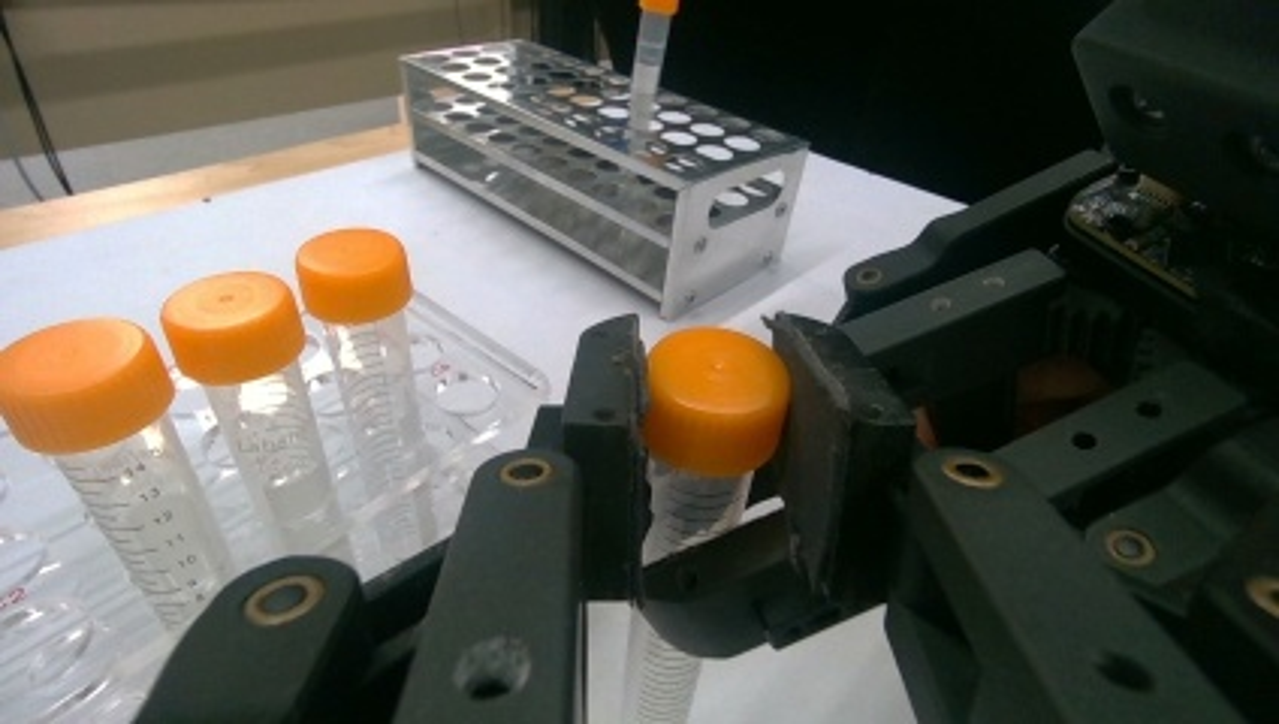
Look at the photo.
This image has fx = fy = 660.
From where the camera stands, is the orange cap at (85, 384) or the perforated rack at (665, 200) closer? the orange cap
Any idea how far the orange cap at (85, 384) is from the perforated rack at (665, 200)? 25.7 cm
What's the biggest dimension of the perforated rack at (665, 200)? 25.3 cm
